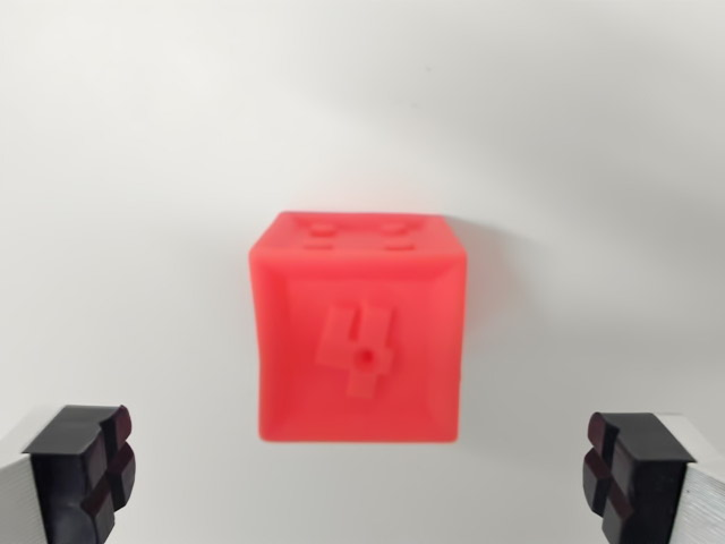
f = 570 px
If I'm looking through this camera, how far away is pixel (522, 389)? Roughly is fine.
About 207 mm.
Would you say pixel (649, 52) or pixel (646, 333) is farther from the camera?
Pixel (646, 333).
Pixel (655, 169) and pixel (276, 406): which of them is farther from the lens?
Pixel (655, 169).
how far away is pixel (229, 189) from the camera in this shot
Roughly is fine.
About 186 mm.
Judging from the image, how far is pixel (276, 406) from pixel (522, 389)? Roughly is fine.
About 98 mm.
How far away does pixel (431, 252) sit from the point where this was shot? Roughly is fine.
About 144 mm.
